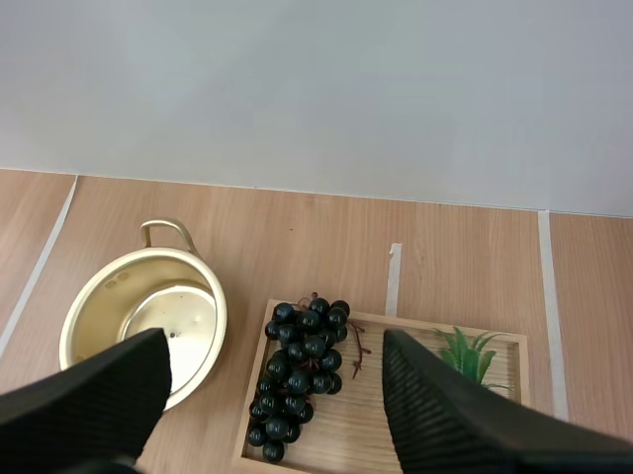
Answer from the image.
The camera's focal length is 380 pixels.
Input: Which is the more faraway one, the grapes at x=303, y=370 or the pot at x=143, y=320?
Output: The pot.
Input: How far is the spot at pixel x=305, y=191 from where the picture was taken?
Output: Approx. 49.6 cm.
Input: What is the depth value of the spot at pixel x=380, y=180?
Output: Approx. 44.7 cm.
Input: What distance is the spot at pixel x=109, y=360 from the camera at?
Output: Approx. 8.6 cm.
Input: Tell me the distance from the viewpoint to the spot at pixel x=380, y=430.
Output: Approx. 36.4 cm.
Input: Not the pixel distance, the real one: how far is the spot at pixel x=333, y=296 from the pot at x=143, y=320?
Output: Approx. 22.3 cm.
